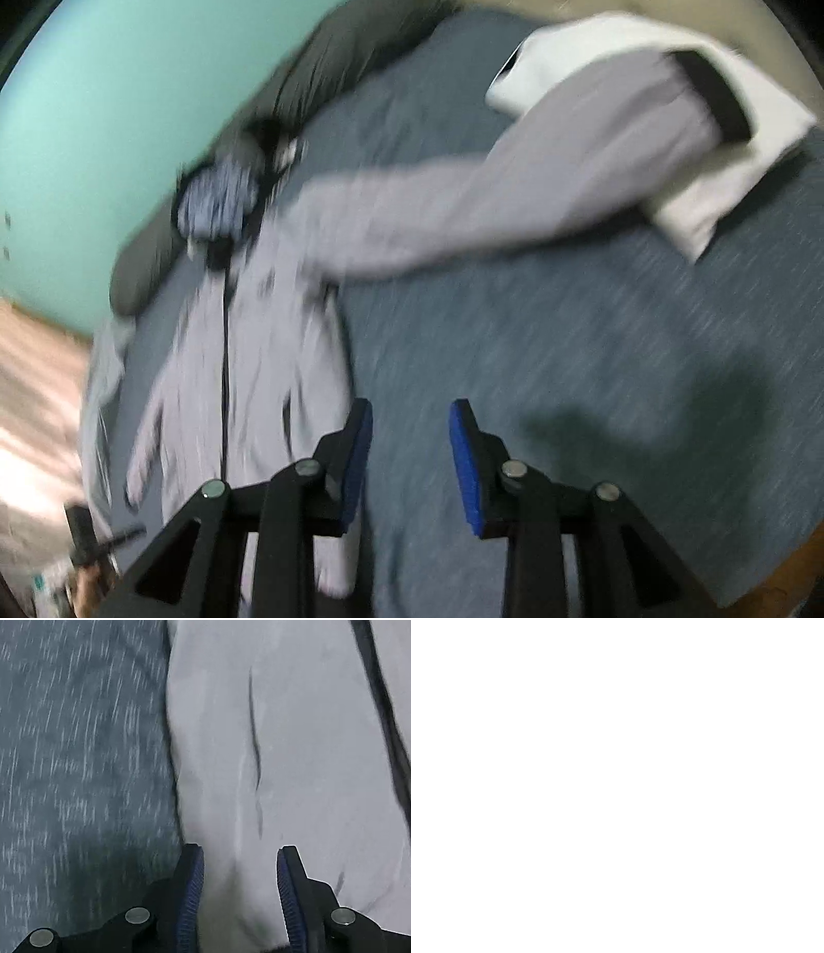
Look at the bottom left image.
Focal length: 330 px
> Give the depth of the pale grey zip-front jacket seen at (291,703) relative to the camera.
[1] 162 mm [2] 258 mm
2
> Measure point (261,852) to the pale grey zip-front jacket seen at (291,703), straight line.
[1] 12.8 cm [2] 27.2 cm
1
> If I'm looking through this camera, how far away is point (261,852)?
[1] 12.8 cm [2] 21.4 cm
2
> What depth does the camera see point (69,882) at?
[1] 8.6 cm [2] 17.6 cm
2
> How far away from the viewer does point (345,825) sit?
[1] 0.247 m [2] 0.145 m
1
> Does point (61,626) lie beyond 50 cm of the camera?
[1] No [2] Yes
1
